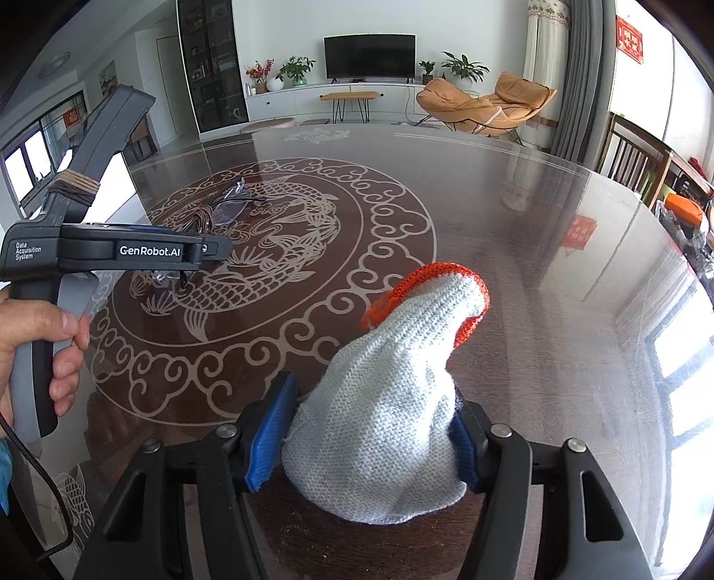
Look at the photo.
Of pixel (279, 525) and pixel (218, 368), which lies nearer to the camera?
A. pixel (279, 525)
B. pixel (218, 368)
A
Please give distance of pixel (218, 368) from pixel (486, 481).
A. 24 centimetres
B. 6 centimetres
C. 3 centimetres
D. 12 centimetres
D
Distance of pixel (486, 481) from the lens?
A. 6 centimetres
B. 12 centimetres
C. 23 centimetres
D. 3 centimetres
A
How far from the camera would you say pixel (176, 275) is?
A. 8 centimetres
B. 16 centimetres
B
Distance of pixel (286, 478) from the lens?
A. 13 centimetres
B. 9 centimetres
B
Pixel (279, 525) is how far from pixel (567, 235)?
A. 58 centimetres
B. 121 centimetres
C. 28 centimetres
C
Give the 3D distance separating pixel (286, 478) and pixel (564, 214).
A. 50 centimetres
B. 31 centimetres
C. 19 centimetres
B
